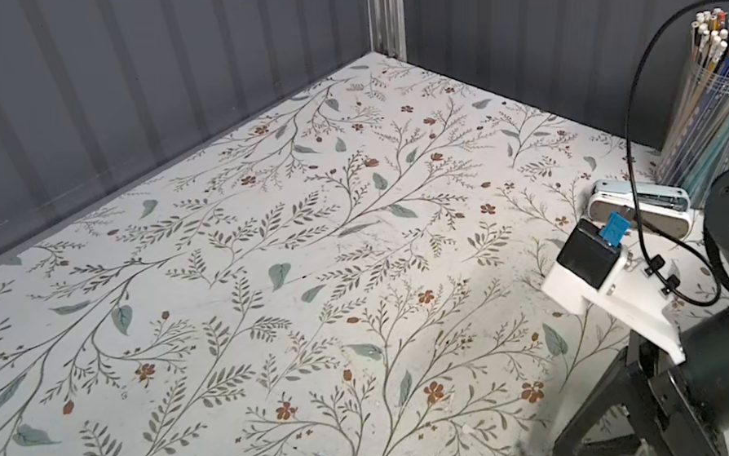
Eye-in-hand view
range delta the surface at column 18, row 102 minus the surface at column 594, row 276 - 285 mm.
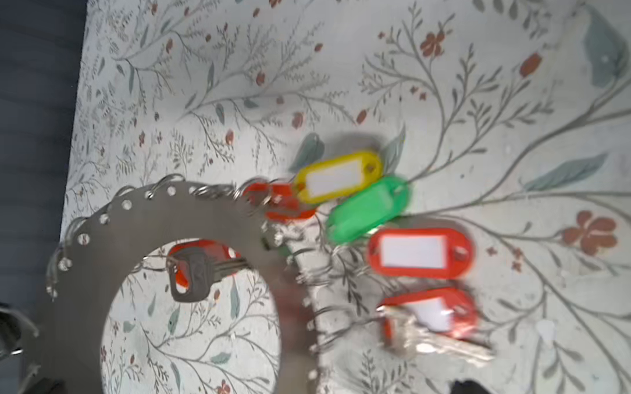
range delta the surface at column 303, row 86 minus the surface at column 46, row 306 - 131 mm.
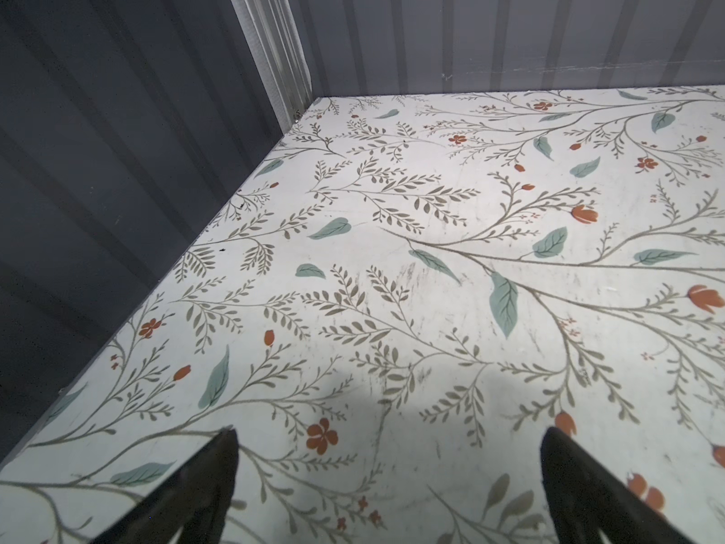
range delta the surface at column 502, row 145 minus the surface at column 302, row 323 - 70 mm.
